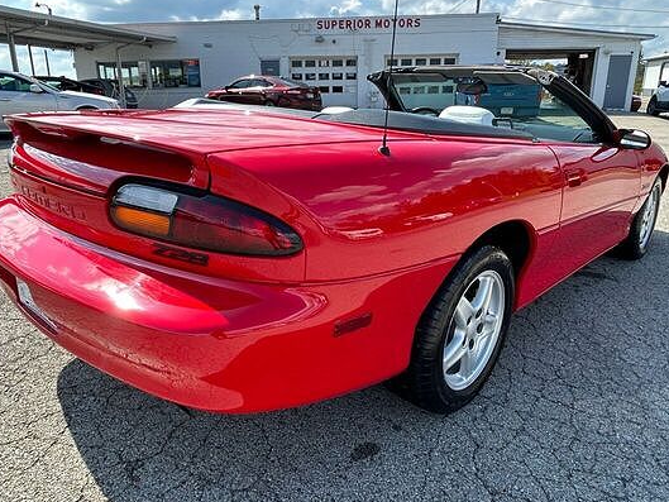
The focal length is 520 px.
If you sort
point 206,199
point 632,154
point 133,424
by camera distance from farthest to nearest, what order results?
point 632,154
point 133,424
point 206,199

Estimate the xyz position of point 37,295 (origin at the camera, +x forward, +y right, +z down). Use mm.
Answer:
(1725, -996, 148)

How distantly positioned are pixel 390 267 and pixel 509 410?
101cm

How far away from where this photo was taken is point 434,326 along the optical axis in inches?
72.8

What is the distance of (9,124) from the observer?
7.21ft

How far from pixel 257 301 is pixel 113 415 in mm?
1098

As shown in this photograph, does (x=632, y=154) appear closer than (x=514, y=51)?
Yes

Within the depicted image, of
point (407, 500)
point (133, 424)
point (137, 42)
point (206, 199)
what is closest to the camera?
point (206, 199)

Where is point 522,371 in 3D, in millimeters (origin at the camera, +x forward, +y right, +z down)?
(2494, 904, 576)

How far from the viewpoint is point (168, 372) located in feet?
4.63

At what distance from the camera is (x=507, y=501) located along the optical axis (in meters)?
1.71

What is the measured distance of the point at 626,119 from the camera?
68.4ft

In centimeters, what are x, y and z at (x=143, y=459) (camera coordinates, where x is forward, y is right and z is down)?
(184, -68, 74)

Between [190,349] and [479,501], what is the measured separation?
3.55 ft

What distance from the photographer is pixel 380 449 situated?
1.93 meters

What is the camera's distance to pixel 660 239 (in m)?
4.70

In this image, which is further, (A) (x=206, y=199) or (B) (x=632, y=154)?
(B) (x=632, y=154)

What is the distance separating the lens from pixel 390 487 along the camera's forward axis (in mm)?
1751

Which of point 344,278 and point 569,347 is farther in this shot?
point 569,347

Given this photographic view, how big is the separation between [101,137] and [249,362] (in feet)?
2.82

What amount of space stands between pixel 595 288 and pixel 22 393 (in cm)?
338

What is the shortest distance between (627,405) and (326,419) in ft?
4.26

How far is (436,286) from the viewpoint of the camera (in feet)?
6.00
